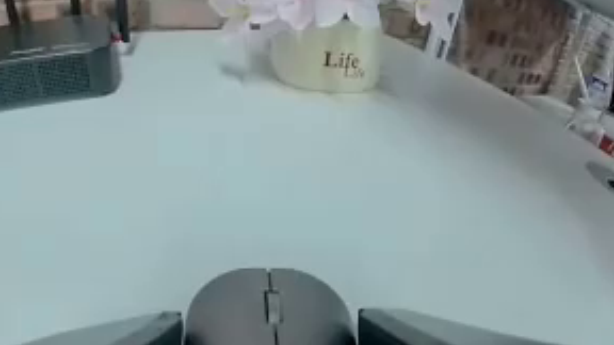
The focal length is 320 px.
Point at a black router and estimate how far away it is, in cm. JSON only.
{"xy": [20, 62], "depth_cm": 22.6}
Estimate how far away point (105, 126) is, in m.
0.235
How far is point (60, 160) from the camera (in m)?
0.195
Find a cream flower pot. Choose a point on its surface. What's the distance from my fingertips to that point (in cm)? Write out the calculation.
Where the fingertips would meet: pixel (288, 303), depth ≈ 11.0 cm
Cream flower pot: pixel (337, 58), depth ≈ 31.2 cm
Forward = object depth - fingertip depth = 31.2 - 11.0 = 20.2 cm
Right of the fingertips ≈ 6.4 cm
Down from the fingertips ≈ -15.1 cm
Distance = √(forward² + right² + down²) = √(20.2² + 6.4² + (-15.1)²) = 26.0 cm
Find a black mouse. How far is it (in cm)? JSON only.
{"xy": [282, 341], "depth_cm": 8.8}
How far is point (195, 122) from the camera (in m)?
0.254
